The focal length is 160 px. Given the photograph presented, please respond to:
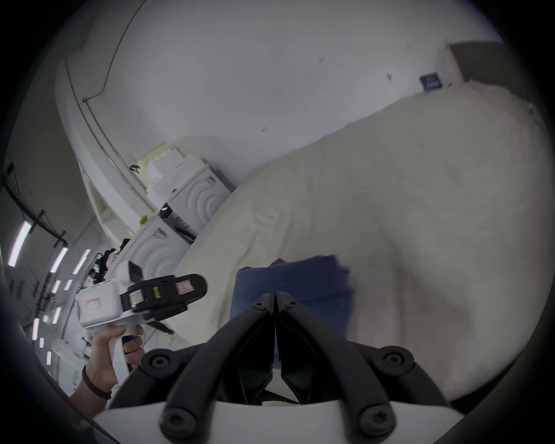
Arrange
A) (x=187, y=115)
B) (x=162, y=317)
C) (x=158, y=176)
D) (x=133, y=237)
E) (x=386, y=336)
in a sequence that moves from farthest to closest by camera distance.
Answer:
(x=187, y=115) → (x=158, y=176) → (x=133, y=237) → (x=162, y=317) → (x=386, y=336)

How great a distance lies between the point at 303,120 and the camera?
991 mm

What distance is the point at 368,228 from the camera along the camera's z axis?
26.7 cm

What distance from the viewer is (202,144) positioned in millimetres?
1332

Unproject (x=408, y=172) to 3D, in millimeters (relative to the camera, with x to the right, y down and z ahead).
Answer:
(291, -112, 281)

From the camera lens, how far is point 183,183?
1148 mm

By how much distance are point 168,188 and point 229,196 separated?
0.484m

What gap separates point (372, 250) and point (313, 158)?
0.577 meters

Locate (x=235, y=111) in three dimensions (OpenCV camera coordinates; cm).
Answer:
(-32.5, -85.4, 105.2)

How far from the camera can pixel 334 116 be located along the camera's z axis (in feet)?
2.980

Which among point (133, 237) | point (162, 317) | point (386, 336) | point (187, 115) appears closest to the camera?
point (386, 336)

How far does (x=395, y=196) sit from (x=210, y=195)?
1.299m

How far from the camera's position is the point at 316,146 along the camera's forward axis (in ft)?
2.705

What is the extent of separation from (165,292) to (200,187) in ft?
3.996

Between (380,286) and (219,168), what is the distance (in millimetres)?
1601

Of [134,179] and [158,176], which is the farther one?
[134,179]

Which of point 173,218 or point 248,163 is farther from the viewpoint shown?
point 248,163

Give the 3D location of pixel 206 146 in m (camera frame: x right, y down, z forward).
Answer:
(-0.665, -0.707, 1.342)

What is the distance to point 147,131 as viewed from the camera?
130.9cm

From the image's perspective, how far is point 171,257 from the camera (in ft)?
2.946

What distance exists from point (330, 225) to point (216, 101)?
132.4 centimetres

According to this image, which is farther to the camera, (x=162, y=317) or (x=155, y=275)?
(x=155, y=275)

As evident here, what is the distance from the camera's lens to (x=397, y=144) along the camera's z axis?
373mm
